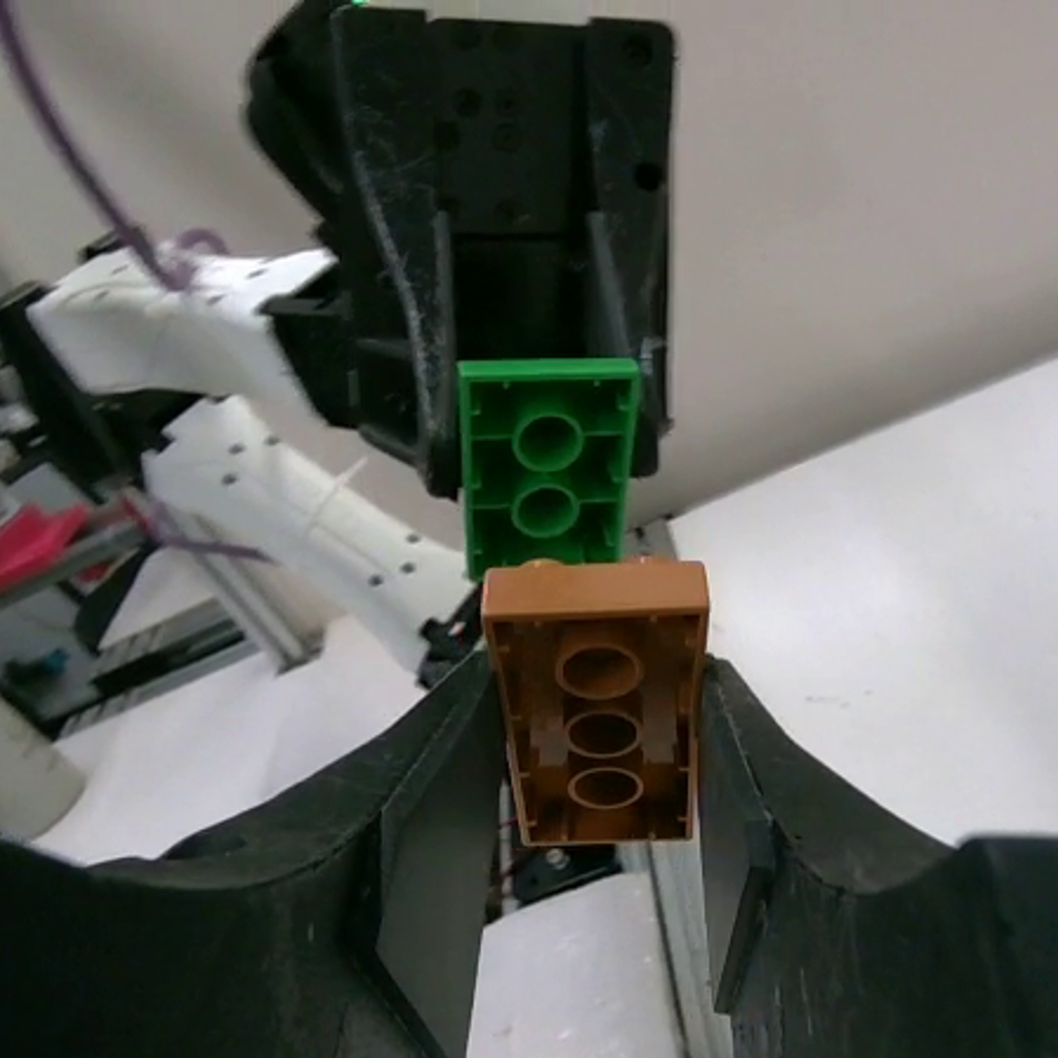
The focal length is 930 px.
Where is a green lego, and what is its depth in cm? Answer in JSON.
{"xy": [550, 425], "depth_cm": 17.1}
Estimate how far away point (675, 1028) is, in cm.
45.0
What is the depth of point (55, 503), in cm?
145.0
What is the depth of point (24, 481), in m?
1.424
